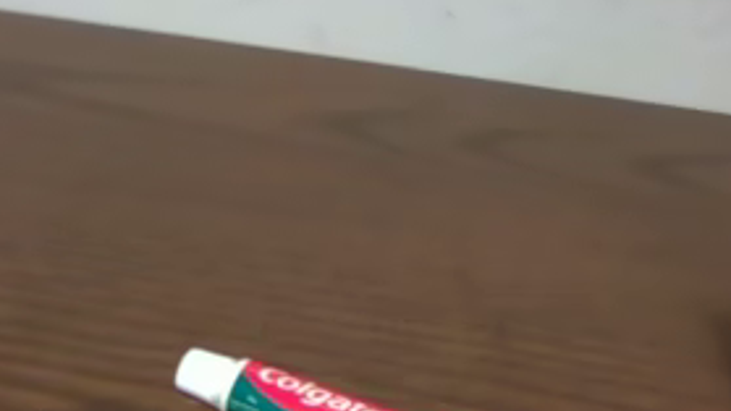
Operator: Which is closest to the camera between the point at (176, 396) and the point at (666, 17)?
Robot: the point at (176, 396)
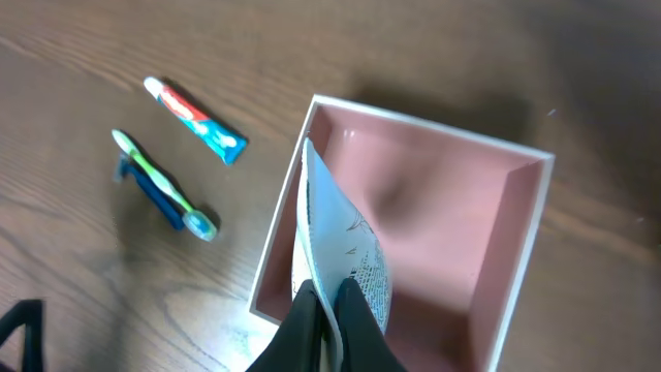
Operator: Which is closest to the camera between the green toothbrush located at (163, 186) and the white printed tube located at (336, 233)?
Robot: the white printed tube
